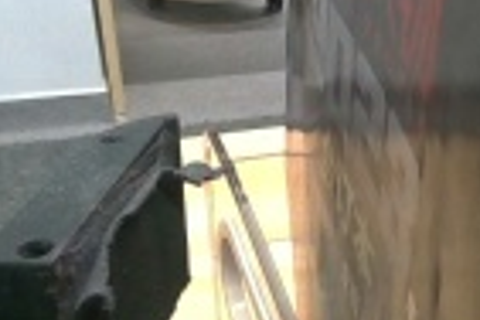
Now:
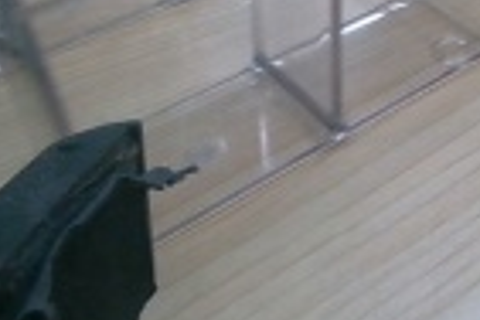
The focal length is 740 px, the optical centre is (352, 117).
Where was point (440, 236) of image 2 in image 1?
out of view
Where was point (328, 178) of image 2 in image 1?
out of view
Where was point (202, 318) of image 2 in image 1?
out of view
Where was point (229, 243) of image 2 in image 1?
out of view
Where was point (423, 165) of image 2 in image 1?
out of view
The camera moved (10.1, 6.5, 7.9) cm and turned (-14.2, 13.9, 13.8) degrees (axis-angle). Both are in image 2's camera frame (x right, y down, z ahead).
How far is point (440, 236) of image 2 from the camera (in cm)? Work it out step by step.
In image 1: out of view, so can't triangulate
Depth ≈ 21.6 cm
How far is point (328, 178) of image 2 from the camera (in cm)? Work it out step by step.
In image 1: out of view, so can't triangulate
Depth ≈ 23.1 cm
